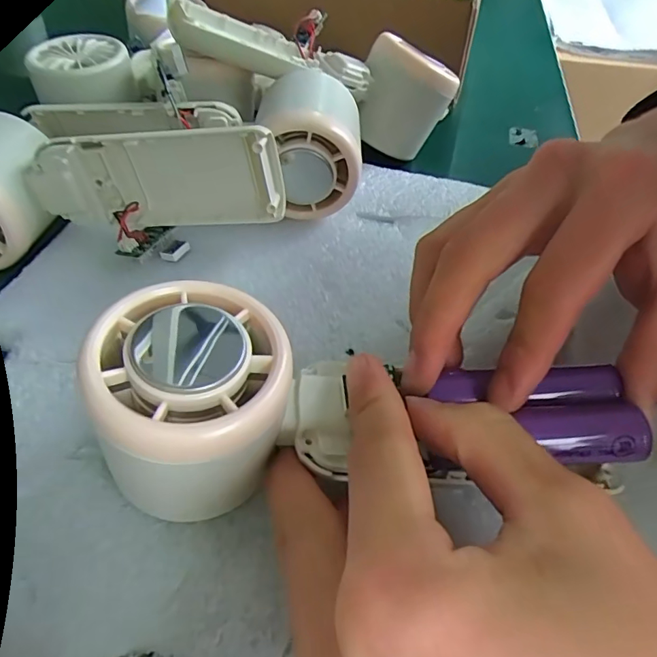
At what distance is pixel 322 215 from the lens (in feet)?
0.85

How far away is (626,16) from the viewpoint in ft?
3.13

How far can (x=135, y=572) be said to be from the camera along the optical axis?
14.7 centimetres

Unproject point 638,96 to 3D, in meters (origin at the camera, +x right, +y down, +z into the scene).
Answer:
(0.465, -0.347, 0.754)

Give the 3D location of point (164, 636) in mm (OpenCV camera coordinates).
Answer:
(-45, 84, 137)

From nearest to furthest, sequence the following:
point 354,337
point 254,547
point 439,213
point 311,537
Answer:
point 311,537
point 254,547
point 354,337
point 439,213

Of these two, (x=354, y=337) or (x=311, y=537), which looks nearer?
(x=311, y=537)

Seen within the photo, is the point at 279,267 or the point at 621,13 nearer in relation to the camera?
the point at 279,267

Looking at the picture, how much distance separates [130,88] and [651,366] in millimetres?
301

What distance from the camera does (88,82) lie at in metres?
0.27

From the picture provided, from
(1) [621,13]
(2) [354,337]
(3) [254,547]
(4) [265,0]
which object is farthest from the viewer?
(1) [621,13]

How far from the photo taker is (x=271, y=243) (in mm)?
250

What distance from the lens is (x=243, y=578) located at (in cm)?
14.8

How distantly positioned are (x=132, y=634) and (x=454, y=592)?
9.8 cm

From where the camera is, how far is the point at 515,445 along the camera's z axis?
4.64 inches

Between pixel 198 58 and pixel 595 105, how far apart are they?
2.374 feet

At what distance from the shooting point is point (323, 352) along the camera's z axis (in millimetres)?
208

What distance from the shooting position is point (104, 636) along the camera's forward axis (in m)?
0.14

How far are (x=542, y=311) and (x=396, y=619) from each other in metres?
0.10

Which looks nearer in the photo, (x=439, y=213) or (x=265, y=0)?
(x=439, y=213)

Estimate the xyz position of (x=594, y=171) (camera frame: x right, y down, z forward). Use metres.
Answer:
(0.080, -0.047, 0.151)

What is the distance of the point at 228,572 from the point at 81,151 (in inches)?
7.13

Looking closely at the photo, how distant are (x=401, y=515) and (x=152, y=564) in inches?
3.48
